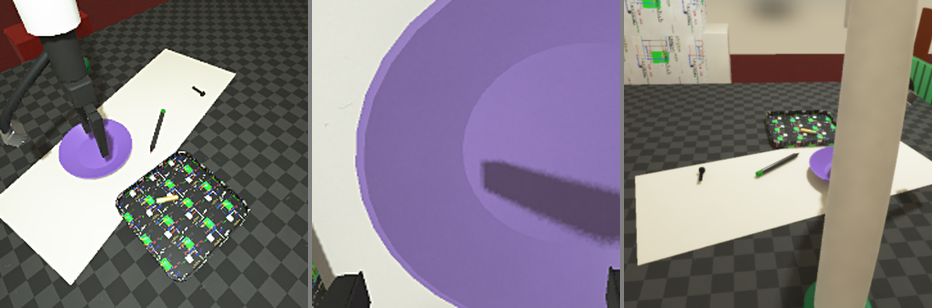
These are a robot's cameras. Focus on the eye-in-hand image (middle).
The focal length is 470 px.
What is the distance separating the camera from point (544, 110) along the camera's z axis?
181 millimetres

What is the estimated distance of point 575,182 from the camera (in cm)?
19.7

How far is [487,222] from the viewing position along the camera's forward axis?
0.21 metres

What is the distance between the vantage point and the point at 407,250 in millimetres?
200
